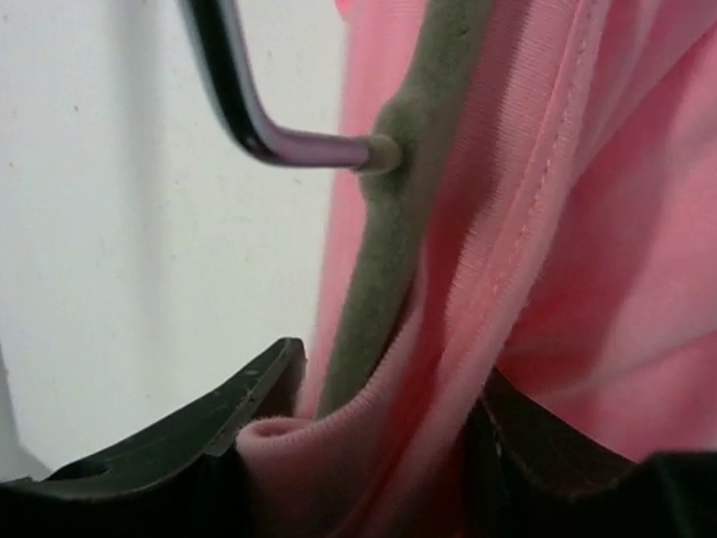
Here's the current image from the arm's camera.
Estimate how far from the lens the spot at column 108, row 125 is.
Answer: ~38.3 centimetres
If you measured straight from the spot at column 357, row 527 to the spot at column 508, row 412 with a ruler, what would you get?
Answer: ~3.2 centimetres
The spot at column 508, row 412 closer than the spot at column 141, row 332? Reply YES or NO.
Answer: YES
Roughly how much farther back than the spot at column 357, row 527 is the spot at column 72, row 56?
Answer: ~28.0 centimetres
